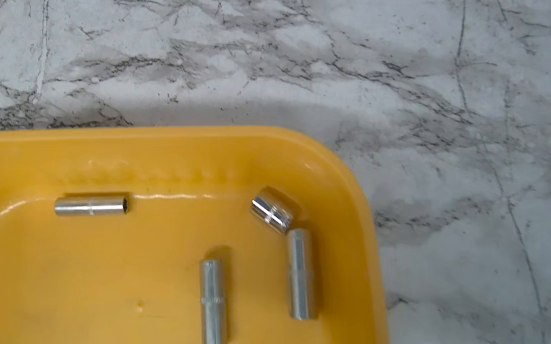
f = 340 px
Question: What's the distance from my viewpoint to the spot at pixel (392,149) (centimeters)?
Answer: 24.6

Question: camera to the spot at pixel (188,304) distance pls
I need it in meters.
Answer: 0.199

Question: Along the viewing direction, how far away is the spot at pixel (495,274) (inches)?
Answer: 8.9

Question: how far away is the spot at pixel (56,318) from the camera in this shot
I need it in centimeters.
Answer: 18.8

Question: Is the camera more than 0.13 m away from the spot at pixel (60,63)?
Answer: yes

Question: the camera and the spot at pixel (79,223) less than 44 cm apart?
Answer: yes

